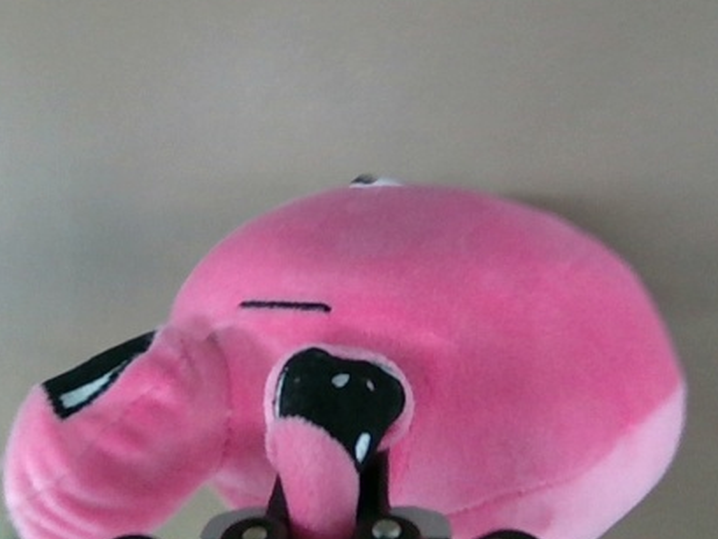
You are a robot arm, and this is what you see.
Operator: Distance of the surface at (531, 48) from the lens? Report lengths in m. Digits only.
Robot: 0.512
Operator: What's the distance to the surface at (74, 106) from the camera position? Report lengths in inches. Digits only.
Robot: 31.2
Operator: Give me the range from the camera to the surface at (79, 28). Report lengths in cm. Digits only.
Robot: 76.6
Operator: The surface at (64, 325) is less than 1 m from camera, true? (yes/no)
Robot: yes
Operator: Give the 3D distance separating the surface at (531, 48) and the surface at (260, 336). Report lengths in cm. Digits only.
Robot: 40.6
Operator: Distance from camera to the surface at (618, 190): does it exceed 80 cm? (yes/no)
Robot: no
